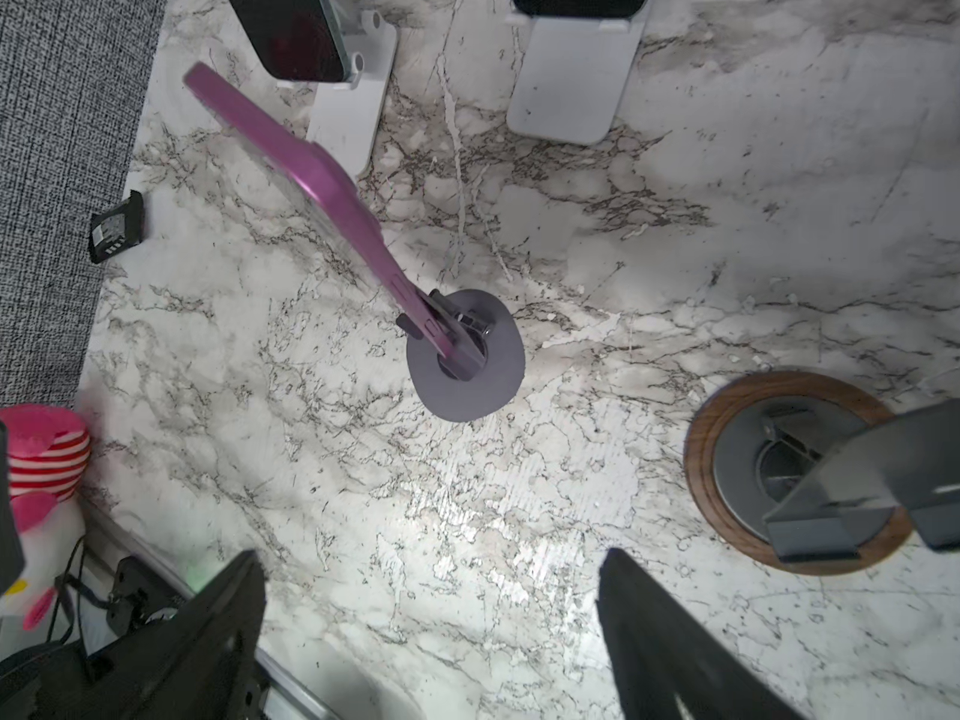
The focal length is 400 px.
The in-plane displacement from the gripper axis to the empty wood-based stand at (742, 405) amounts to 16.3 cm right and 3.2 cm down.
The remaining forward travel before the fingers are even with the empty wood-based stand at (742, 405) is 11.6 cm.
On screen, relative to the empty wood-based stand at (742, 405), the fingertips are lower.
